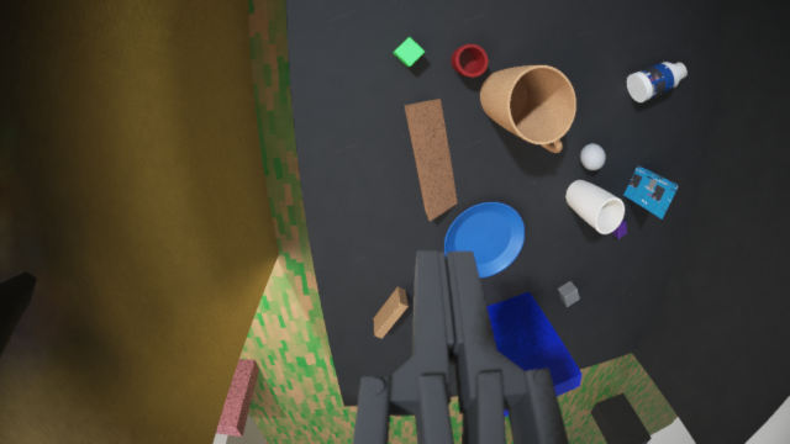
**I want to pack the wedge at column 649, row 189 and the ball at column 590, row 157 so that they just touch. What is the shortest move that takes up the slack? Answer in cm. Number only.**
11

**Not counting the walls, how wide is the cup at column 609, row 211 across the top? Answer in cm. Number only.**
5

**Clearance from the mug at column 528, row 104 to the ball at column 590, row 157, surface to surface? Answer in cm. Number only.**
9

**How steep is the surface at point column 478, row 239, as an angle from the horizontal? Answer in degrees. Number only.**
0

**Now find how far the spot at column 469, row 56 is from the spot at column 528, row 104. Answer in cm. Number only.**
11

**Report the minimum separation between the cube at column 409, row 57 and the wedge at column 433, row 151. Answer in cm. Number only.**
5

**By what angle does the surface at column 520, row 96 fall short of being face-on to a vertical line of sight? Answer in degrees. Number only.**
2

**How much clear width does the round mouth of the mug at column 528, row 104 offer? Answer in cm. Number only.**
9

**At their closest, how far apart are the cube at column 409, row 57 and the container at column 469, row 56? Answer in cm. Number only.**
4

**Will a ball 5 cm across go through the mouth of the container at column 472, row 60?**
No.

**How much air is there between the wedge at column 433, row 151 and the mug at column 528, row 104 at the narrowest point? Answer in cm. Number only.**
6

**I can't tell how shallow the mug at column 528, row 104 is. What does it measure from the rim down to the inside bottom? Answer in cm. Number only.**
11

